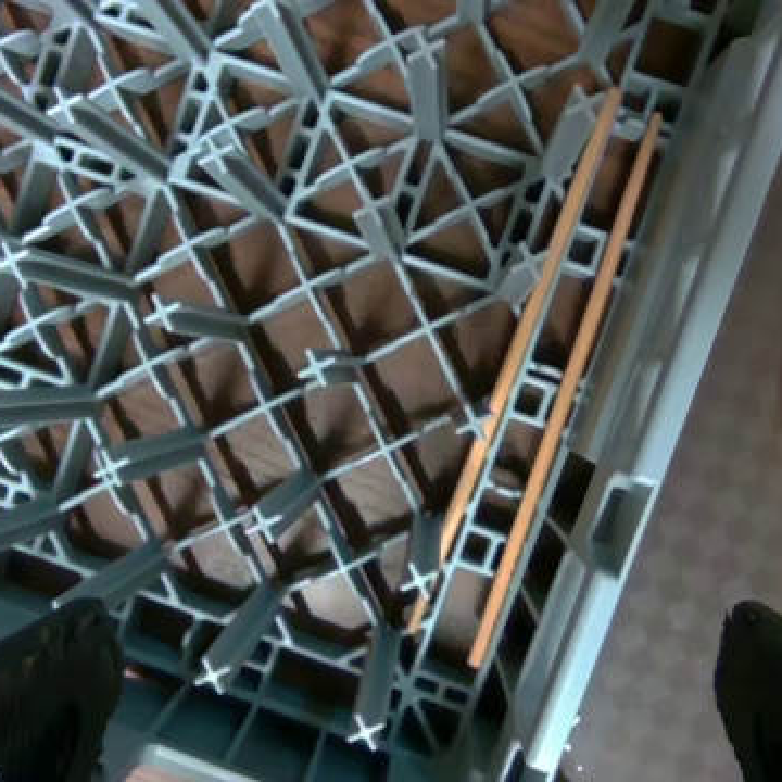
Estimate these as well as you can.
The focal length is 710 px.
how far forward must the claw go to be level with the thin wooden chopstick at (600, 296)
Measure in centimeters.
21.1

Determine the left-right offset of the thin wooden chopstick at (600, 296) from the fingertips. Measure in centimeters. Count right as positive.
7.9

